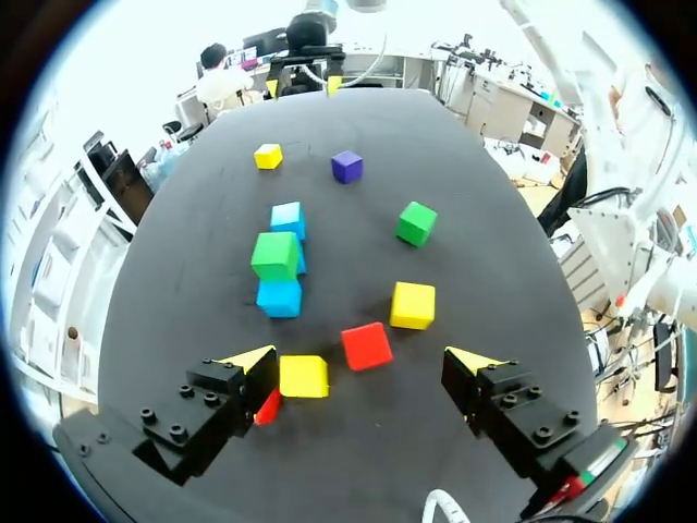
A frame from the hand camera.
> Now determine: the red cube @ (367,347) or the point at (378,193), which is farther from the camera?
point at (378,193)
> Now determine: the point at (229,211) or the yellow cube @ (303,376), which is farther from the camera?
point at (229,211)
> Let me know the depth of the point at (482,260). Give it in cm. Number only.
23.0
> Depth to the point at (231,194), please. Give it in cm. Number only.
29.4
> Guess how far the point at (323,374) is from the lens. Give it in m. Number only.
0.155
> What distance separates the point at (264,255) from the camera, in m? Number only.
0.164
